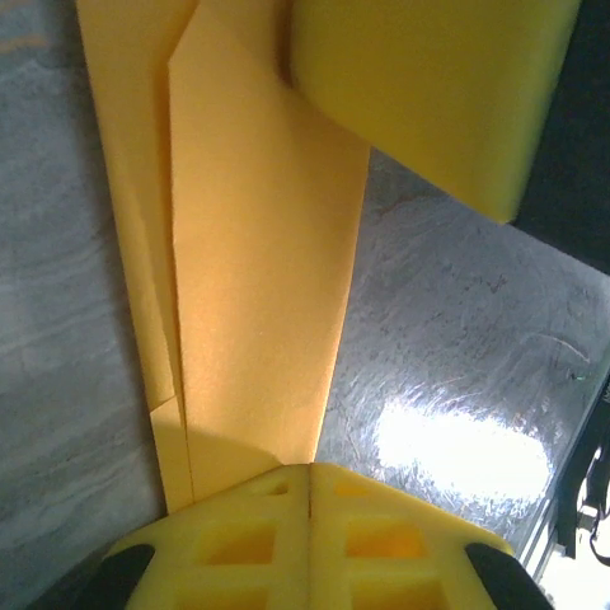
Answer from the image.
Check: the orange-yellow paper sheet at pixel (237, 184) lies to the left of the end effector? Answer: Yes.
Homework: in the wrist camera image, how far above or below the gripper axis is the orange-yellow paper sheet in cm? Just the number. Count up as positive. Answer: +5.7
